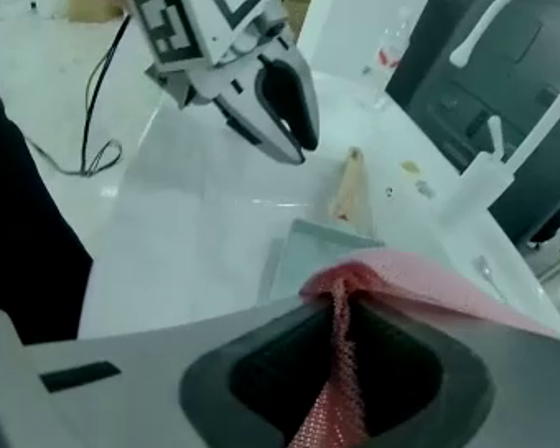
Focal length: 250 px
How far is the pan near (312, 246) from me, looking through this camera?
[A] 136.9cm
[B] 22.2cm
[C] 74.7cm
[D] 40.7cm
D
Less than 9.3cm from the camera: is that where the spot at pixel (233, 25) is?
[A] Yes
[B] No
B
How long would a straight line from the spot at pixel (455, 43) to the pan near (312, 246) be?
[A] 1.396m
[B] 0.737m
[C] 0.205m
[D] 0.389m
B
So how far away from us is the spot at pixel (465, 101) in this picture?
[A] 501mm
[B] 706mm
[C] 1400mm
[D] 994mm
A
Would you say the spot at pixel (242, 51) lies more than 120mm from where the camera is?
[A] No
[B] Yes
B
